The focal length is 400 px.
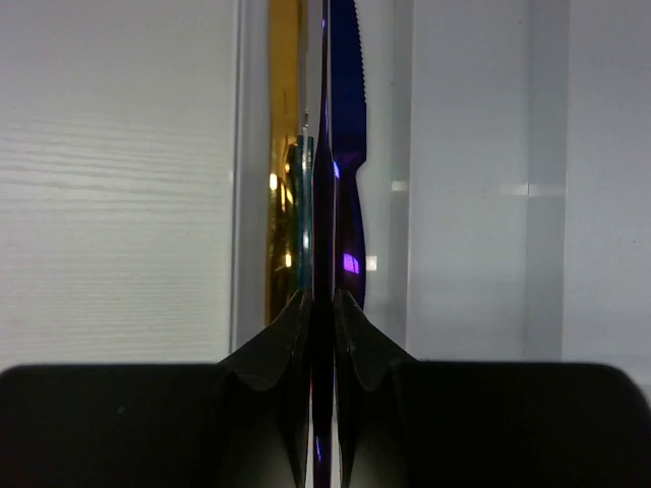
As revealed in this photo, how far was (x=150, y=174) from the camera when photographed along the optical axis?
0.690ft

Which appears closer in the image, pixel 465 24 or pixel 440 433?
pixel 440 433

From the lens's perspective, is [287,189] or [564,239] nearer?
[287,189]

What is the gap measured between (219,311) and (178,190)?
0.068m

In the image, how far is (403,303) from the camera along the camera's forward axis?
8.51 inches

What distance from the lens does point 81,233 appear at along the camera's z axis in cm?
20.7

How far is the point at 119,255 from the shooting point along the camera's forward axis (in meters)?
0.209

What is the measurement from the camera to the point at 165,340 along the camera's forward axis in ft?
0.693

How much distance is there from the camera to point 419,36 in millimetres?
217

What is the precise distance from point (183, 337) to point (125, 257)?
52mm

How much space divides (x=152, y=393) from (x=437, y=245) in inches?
7.95

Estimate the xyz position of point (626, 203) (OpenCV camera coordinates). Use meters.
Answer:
(0.179, -0.023, 0.233)

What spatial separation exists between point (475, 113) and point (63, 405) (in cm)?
23.4

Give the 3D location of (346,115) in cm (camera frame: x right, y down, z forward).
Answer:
(1.3, -6.5, 20.5)

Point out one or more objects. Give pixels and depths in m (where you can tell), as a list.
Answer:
- purple utensil [323,183]
- purple knife [351,153]: 0.205 m
- gold knife [285,153]: 0.204 m

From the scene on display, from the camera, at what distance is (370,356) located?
0.083 m

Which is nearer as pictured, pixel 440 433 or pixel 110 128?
pixel 440 433

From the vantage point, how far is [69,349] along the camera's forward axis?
0.207 meters
